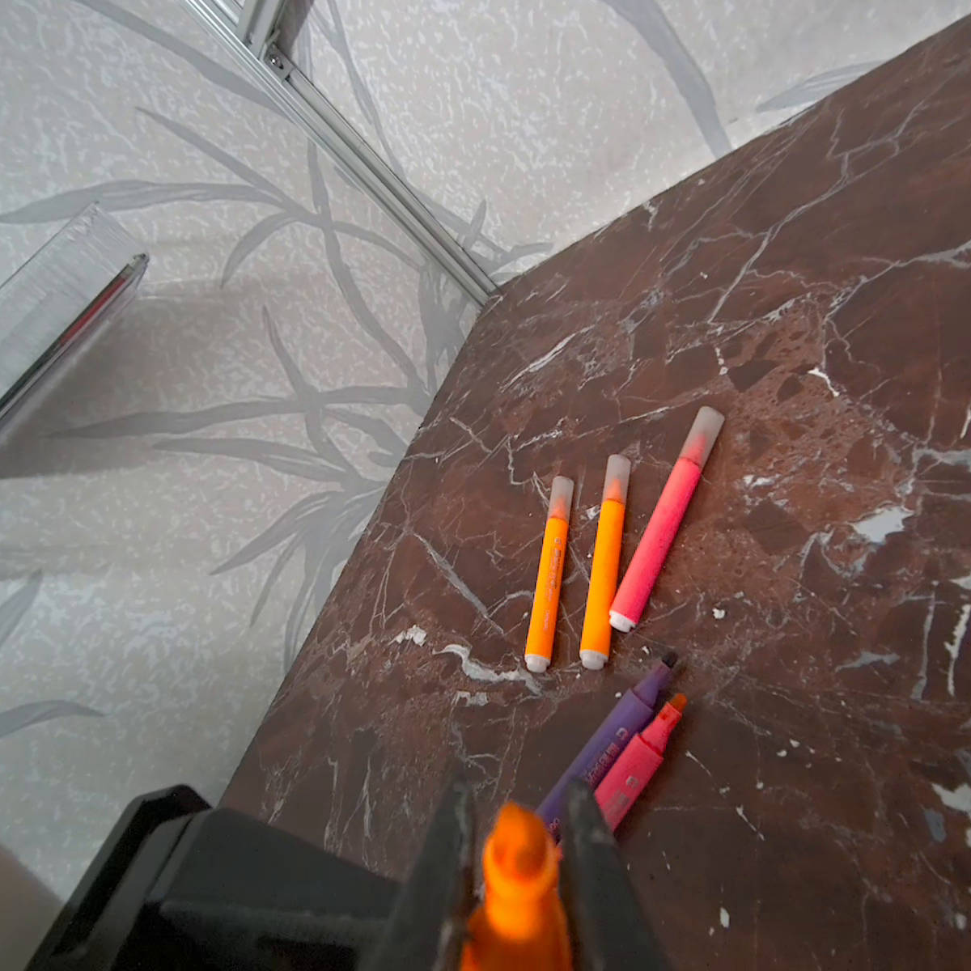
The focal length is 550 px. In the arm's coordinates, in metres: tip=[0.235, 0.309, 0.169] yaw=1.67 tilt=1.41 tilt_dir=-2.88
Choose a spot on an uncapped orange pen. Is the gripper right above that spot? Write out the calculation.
Uncapped orange pen: pixel (515, 875)
Spot straight below the gripper: (863, 967)
Error right in the picture ≈ 0.014 m (measured parallel to the ground, though from here the point appears left of the landing spot)
Error up in the picture ≈ -0.017 m (measured parallel to the ground, though from here the point appears above the landing spot)
Picture right, in the arm's axes = (cos(yaw), sin(yaw)) = (cos(1.67), sin(1.67)) = (-0.099, 0.995)
Picture up, in the arm's axes = (-sin(yaw), cos(yaw)) = (-0.995, -0.099)
Move = error right * picture right + error up * picture up = 0.014 * (-0.099, 0.995) + (-0.017) * (-0.995, -0.099) = (0.016, 0.016) m
Target = tip + move = (0.235, 0.309) + (0.016, 0.016) = (0.251, 0.325) m
Length of the move = sqrt(0.016^2 + 0.016^2) = 0.023 m
Lined up (within 0.02 m)? 0.023 >= 0.02, so no
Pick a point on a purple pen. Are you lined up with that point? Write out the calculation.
Purple pen: pixel (621, 730)
Spot straight below the gripper: (863, 967)
Error right in the picture ≈ -0.063 m
Error up in the picture ≈ 0.090 m
Picture right, in the arm's axes = (cos(yaw), sin(yaw)) = (cos(1.67), sin(1.67)) = (-0.099, 0.995)
Picture up, in the arm's axes = (-sin(yaw), cos(yaw)) = (-0.995, -0.099)
Move = error right * picture right + error up * picture up = -0.063 * (-0.099, 0.995) + 0.090 * (-0.995, -0.099) = (-0.083, -0.072) m
Target = tip + move = (0.235, 0.309) + (-0.083, -0.072) = (0.152, 0.237) m
Length of the move = sqrt((-0.083)^2 + (-0.072)^2) = 0.110 m
Lined up (within 0.02 m)? 0.110 >= 0.02, so no
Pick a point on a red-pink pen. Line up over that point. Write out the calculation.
Red-pink pen: pixel (665, 519)
Spot straight below the gripper: (863, 967)
Error right in the picture ≈ -0.011 m
Error up in the picture ≈ 0.184 m
Picture right, in the arm's axes = (cos(yaw), sin(yaw)) = (cos(1.67), sin(1.67)) = (-0.099, 0.995)
Picture up, in the arm's axes = (-sin(yaw), cos(yaw)) = (-0.995, -0.099)
Move = error right * picture right + error up * picture up = -0.011 * (-0.099, 0.995) + 0.184 * (-0.995, -0.099) = (-0.182, -0.029) m
Target = tip + move = (0.235, 0.309) + (-0.182, -0.029) = (0.053, 0.280) m
Length of the move = sqrt((-0.182)^2 + (-0.029)^2) = 0.184 m
Lined up before moving (within 0.02 m)? 0.184 >= 0.02, so no
